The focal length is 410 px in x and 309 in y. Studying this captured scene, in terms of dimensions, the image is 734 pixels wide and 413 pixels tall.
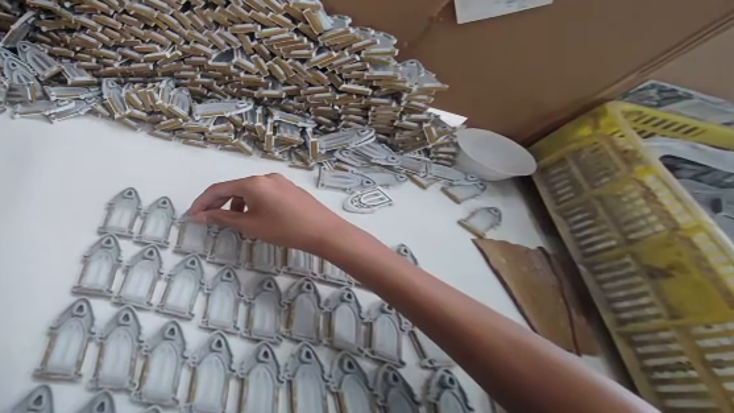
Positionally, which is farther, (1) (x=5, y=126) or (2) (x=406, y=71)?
(2) (x=406, y=71)

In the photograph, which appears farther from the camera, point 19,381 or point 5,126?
point 5,126

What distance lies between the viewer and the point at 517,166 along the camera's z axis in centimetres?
72.6

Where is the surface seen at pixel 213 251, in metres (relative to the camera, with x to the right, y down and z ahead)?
(-0.150, 0.066, 0.413)

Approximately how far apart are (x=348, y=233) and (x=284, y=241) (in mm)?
52

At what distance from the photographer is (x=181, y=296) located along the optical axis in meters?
0.37

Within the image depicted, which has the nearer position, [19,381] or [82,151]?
[19,381]

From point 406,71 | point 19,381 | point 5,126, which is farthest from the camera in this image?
point 406,71

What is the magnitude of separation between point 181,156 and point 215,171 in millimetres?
50

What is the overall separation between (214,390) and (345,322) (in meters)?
0.15

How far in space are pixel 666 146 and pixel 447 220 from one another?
0.26 meters

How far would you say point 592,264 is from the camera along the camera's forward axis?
63.7 cm

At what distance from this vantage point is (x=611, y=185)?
645 millimetres

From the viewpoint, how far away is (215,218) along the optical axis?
387mm

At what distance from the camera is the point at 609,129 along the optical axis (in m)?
0.66

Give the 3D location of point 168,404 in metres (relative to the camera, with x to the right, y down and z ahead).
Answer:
(-0.144, 0.198, 0.310)

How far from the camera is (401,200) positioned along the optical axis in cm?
62.1

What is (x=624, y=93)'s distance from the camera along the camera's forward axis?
67.2cm

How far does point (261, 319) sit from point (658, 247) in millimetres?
418

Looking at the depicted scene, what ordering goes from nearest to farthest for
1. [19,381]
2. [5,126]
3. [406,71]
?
1. [19,381]
2. [5,126]
3. [406,71]

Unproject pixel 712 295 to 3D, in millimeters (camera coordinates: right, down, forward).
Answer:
(270, 92, 529)

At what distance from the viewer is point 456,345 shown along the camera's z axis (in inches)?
13.91

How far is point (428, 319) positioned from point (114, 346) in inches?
9.40
